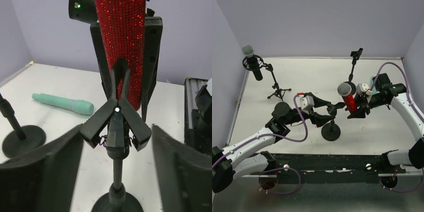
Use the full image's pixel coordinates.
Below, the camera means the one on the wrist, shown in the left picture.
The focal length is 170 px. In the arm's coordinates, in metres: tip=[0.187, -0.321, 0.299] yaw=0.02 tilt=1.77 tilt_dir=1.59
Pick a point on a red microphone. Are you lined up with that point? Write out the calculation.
Red microphone: at (124, 44)
Where the gripper would land, going straight down: (117, 129)
Offset right in the picture: about 0.005 m
Offset up in the picture: about 0.047 m
Picture right, in the arm's axes = (cos(yaw), sin(yaw)) = (cos(0.02), sin(0.02)) = (1.000, 0.020)
Picture up, in the arm's axes = (-sin(yaw), cos(yaw)) = (-0.020, 1.000)
Move = offset right * picture right + offset up * picture up = 0.005 * (1.000, 0.020) + 0.047 * (-0.020, 1.000) = (0.004, 0.047) m
New position = tip + move = (0.187, -0.321) + (0.004, 0.047) = (0.191, -0.274) m
Distance to move = sqrt(0.004^2 + 0.047^2) = 0.047 m
Lined up (within 0.02 m)? 0.047 >= 0.02, so no
